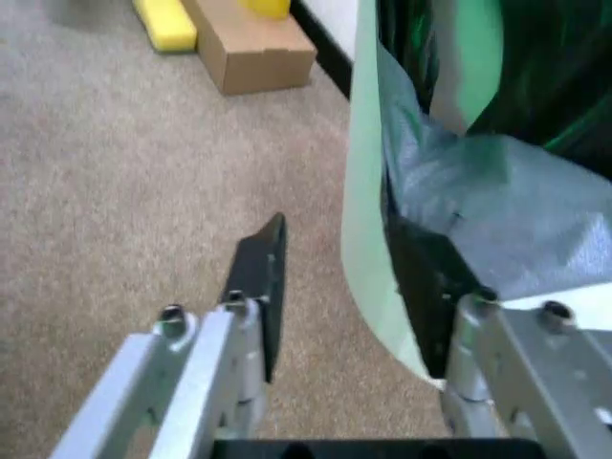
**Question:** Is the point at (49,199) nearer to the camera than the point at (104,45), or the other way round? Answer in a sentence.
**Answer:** When the point at (104,45) and the point at (49,199) are compared by distance to the camera, the closer is the point at (49,199).

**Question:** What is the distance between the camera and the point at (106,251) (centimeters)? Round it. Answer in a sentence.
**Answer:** The estimated depth of the point at (106,251) from the camera is 31 cm.

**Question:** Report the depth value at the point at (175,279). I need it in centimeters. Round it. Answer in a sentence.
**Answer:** Seen from the camera, the point at (175,279) lies at a depth of 32 cm.

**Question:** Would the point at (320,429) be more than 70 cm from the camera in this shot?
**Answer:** nope

